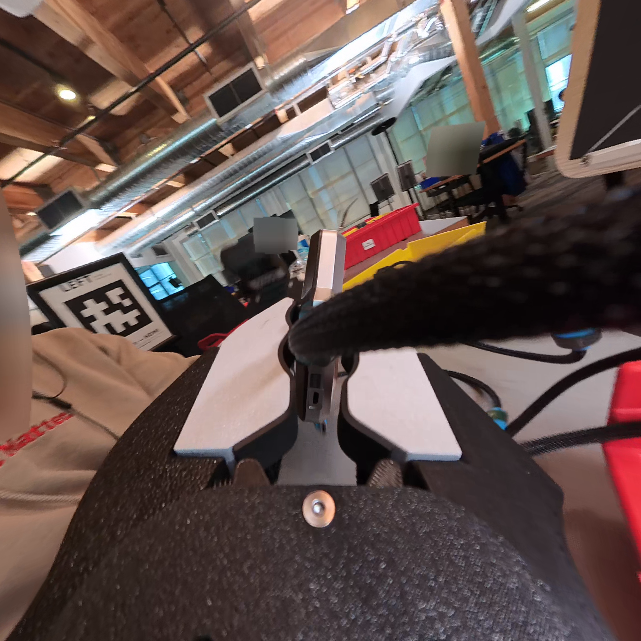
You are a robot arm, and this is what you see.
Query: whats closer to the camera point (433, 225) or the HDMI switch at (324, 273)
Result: the HDMI switch at (324, 273)
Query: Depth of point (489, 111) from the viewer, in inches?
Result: 143 in
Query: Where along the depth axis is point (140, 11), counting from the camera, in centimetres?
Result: 248 cm
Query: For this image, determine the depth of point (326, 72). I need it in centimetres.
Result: 332 cm
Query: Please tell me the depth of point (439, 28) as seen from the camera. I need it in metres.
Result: 3.89 m
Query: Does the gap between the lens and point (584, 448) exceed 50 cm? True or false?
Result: false
